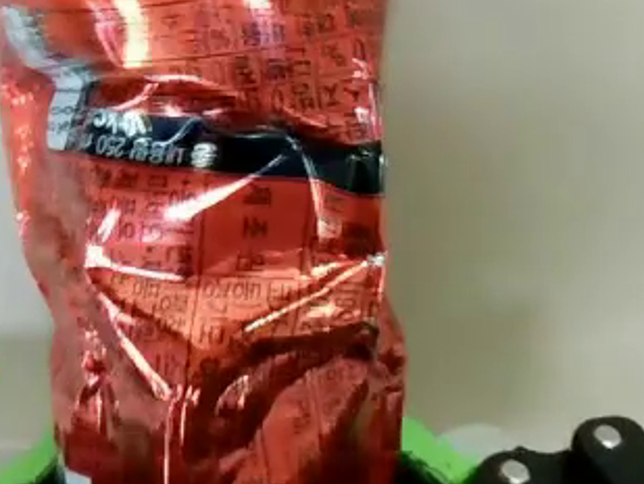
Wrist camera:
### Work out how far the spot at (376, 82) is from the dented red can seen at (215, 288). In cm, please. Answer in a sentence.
I get 3.5cm.

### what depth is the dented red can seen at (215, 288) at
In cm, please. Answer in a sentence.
It's roughly 9.5cm from the lens.

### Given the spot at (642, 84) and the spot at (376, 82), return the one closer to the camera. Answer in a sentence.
The spot at (376, 82) is closer to the camera.

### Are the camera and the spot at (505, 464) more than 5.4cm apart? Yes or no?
yes

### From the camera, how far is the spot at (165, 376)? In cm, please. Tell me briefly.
About 9.5cm.

